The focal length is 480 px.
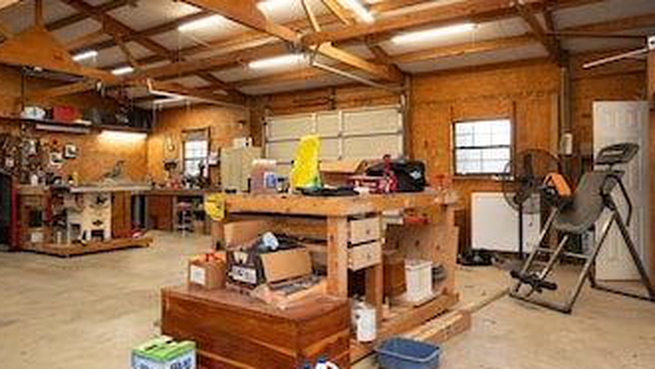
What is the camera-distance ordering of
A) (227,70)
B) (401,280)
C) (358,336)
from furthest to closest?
1. (227,70)
2. (401,280)
3. (358,336)

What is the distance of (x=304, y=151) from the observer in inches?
126

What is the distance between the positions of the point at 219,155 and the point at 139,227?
96.9 inches

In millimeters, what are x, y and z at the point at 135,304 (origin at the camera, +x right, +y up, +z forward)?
(-1752, -1083, 4361)

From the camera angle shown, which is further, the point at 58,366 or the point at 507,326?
the point at 507,326

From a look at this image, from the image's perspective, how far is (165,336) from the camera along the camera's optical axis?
2915mm

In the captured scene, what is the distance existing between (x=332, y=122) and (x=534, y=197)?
439cm

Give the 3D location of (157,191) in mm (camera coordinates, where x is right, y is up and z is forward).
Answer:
(-3706, -133, 10331)

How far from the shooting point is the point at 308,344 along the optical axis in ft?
7.79

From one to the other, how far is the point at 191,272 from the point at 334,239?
3.01ft

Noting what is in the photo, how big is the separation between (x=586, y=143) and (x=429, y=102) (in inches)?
104

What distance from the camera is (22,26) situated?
27.1 feet

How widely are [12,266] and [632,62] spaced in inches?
359

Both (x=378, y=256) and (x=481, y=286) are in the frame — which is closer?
(x=378, y=256)

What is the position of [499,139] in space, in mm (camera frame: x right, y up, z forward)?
(2858, 769, 8256)

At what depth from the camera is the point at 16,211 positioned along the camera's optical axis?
306 inches

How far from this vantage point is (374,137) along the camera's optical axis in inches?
371

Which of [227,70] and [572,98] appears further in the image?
[227,70]

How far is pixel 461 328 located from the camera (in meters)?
3.63

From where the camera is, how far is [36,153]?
9968 mm

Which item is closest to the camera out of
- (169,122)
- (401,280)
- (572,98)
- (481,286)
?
(401,280)

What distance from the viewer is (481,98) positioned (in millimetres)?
8373

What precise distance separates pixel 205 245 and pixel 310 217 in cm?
576
